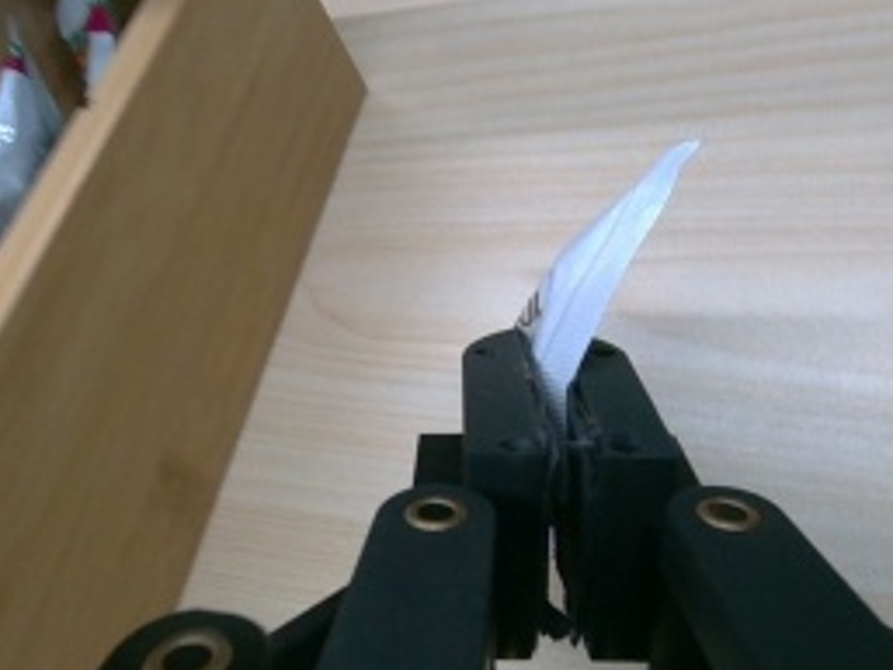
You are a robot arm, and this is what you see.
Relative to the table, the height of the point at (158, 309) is 1.7 inches.
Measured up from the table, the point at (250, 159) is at 1.4 inches.
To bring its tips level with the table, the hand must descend 2.5 inches.
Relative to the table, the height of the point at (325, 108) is 0.6 inches.
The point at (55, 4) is 2.3 inches above the table.
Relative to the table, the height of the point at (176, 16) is 2.9 inches.
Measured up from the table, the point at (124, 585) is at 0.8 inches.
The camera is 6.4 inches above the table.
